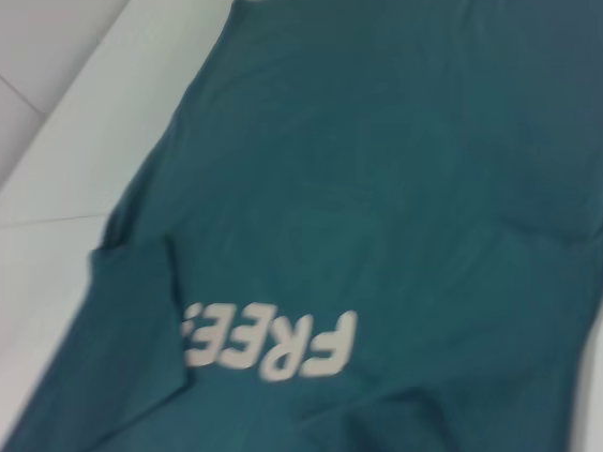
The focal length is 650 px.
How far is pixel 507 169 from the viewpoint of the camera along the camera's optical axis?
0.45 meters

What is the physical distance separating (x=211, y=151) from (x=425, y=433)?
41.4 cm

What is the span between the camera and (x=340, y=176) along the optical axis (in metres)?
0.54

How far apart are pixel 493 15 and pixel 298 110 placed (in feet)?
0.65

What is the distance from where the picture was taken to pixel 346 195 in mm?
521

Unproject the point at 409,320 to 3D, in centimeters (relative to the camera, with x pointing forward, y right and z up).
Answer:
(41.0, 6.8, -6.0)

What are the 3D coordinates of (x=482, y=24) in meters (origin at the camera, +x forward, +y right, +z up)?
(0.568, 0.157, 0.175)

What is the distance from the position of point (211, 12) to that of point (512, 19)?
500 millimetres

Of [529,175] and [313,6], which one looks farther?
[313,6]

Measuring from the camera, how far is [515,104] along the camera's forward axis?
482 millimetres

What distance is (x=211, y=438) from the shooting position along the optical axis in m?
0.44

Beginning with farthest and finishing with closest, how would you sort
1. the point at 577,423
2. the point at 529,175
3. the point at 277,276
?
1. the point at 277,276
2. the point at 529,175
3. the point at 577,423

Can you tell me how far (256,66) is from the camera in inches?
29.42

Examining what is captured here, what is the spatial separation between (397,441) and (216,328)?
0.627 feet

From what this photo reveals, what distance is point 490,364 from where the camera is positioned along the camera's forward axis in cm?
36.1

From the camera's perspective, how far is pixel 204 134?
71.8 centimetres

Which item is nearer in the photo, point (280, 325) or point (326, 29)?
point (280, 325)

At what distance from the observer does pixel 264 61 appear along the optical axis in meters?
0.74

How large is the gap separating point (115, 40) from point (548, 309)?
913mm

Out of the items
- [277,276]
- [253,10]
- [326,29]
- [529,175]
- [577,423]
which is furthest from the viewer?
[253,10]

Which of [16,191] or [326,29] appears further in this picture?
[16,191]

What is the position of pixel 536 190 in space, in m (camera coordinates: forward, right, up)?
(0.421, 0.152, 0.023)

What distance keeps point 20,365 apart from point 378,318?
395mm
